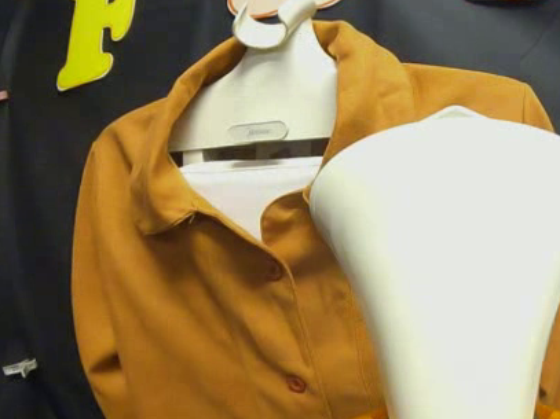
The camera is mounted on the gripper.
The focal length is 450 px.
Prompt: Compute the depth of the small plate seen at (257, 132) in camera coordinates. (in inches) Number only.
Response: 12.6

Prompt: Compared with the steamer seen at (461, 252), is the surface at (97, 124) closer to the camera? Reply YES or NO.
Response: NO

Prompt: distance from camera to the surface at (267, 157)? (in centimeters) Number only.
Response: 31.7

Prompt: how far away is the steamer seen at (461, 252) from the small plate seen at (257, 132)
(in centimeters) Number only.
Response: 23.3

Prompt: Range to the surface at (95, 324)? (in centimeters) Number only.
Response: 38.6

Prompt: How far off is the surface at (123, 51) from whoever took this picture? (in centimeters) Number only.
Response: 94.3

